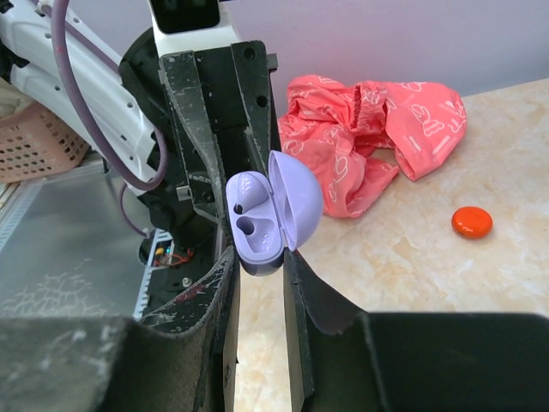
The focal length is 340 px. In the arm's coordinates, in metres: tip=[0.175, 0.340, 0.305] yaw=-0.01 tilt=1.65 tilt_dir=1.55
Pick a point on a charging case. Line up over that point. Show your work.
Charging case: at (285, 221)
Going straight down, the gripper lands at: (265, 254)
Error right in the picture ≈ 0.012 m
Error up in the picture ≈ 0.005 m
Picture right, in the arm's axes = (cos(yaw), sin(yaw)) = (cos(-0.01), sin(-0.01)) = (1.000, -0.010)
Picture up, in the arm's axes = (-sin(yaw), cos(yaw)) = (0.010, 1.000)
Move = error right × picture right + error up × picture up = 0.012 × (1.000, -0.010) + 0.005 × (0.010, 1.000) = (0.012, 0.005) m
Target = tip + move = (0.175, 0.340) + (0.012, 0.005) = (0.187, 0.345) m
Length of the move = √(0.012² + 0.005²) = 0.013 m
Lined up to begin with (within 0.02 m)? 0.013 < 0.02, so yes
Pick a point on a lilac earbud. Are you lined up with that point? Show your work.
Lilac earbud: at (252, 193)
Going straight down, the gripper lands at: (265, 254)
Error right in the picture ≈ -0.001 m
Error up in the picture ≈ 0.018 m
Picture right, in the arm's axes = (cos(yaw), sin(yaw)) = (cos(-0.01), sin(-0.01)) = (1.000, -0.010)
Picture up, in the arm's axes = (-sin(yaw), cos(yaw)) = (0.010, 1.000)
Move = error right × picture right + error up × picture up = -0.001 × (1.000, -0.010) + 0.018 × (0.010, 1.000) = (-0.001, 0.018) m
Target = tip + move = (0.175, 0.340) + (-0.001, 0.018) = (0.174, 0.358) m
Length of the move = √((-0.001)² + 0.018²) = 0.018 m
Lined up (within 0.02 m)? 0.018 < 0.02, so yes
